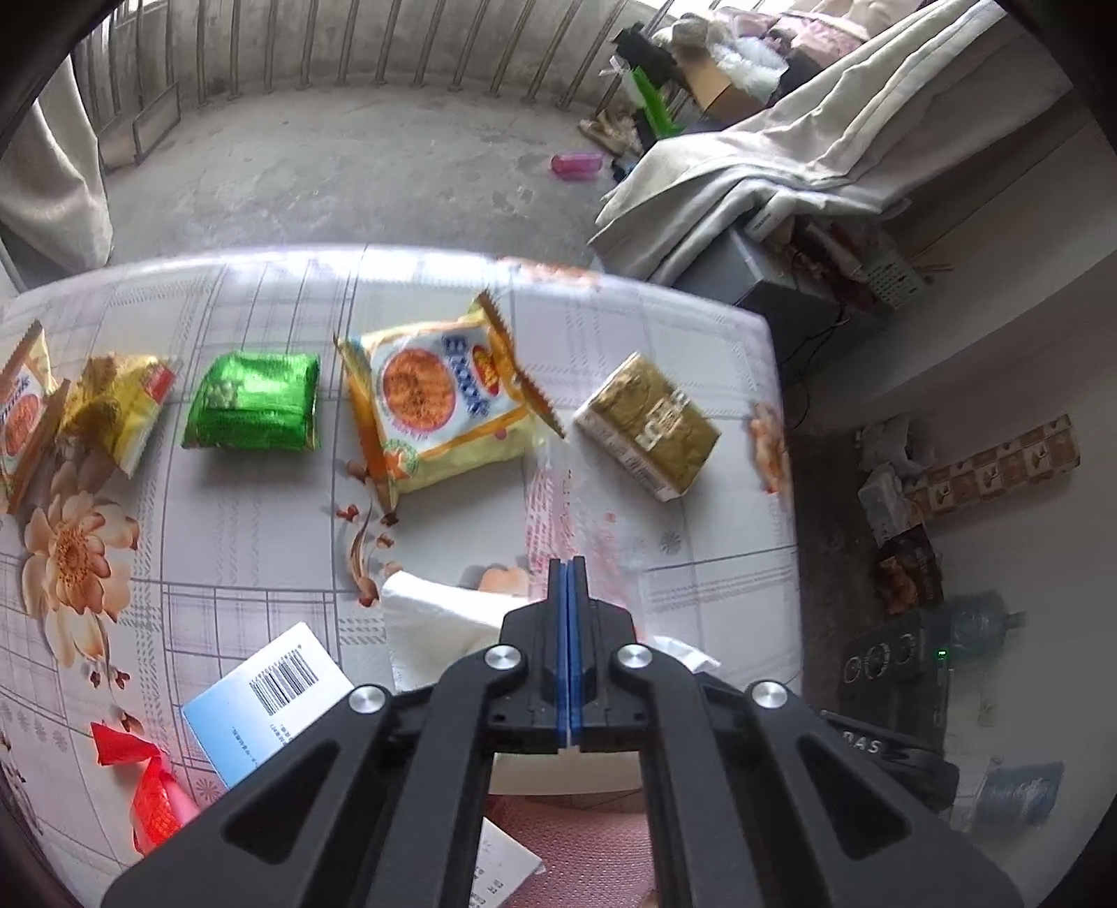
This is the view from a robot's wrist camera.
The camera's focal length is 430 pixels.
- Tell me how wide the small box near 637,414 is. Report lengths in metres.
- 0.077m or so.
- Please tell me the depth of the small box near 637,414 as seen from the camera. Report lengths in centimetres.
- The small box near 637,414 sits about 24.4cm away.
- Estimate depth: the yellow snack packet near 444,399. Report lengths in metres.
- I'd estimate 0.211m.
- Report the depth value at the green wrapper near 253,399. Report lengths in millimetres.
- Maybe 172mm.
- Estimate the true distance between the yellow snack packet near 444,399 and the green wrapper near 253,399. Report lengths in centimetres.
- ~10.1cm
